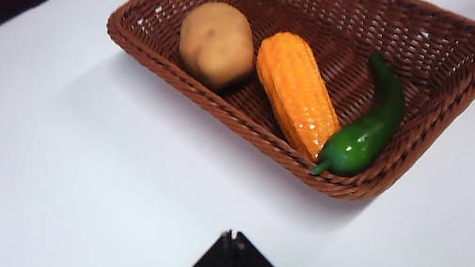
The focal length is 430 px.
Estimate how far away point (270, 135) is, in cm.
29.9
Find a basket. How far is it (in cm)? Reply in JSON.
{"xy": [444, 56], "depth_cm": 35.7}
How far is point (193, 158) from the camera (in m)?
0.374
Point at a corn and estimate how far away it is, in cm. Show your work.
Location: (292, 80)
Edge pixels: (272, 106), (325, 84)
Apparent size = sqrt((325 - 272)^2 + (106 - 84)^2) = 57 px
Physical size ≈ 4.4 cm
Distance from the camera = focal length * physical size / apparent size = 430 * 4.4 / 57 = 33.2 cm
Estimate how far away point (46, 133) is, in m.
0.412
